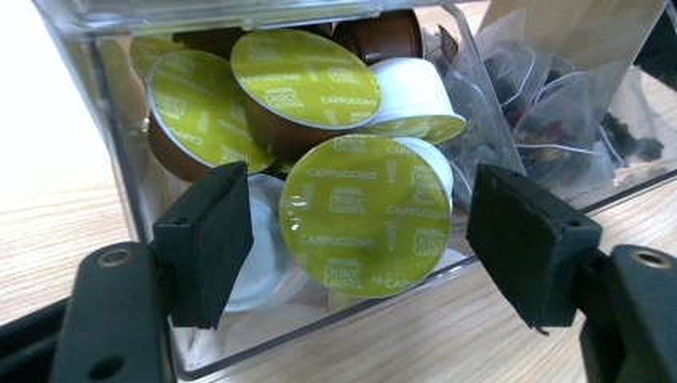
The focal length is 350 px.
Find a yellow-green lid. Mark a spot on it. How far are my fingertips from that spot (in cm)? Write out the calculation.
Where the fingertips would meet: pixel (353, 176), depth ≈ 10.8 cm
Yellow-green lid: pixel (364, 211), depth ≈ 10.5 cm
Ahead = object depth − fingertip depth = 10.5 − 10.8 = -0.3 cm
Right of the fingertips ≈ 0.3 cm
Down from the fingertips ≈ 1.1 cm
Straight-line distance = √(ahead² + right² + down²) = √((-0.3)² + 0.3² + 1.1²) = 1.2 cm
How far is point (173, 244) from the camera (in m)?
0.07
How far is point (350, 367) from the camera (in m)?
0.16
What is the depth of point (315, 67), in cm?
12.0
